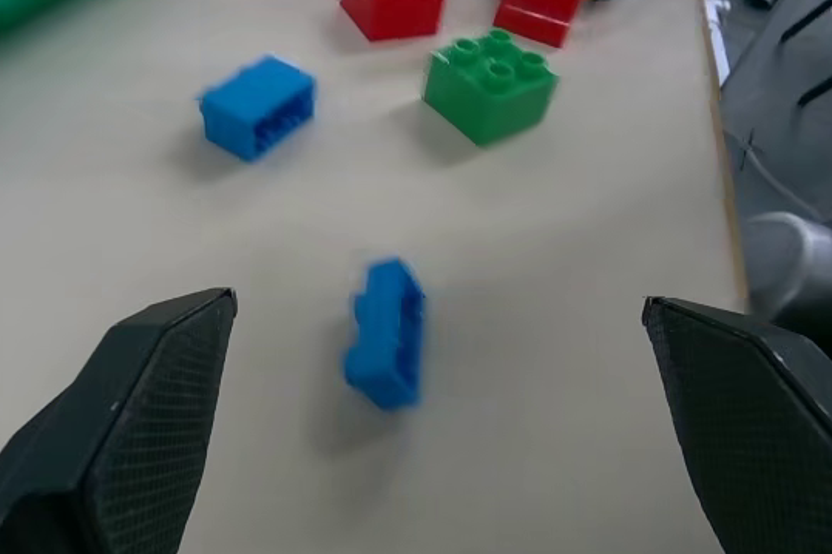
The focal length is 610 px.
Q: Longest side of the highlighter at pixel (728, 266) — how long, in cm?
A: not visible
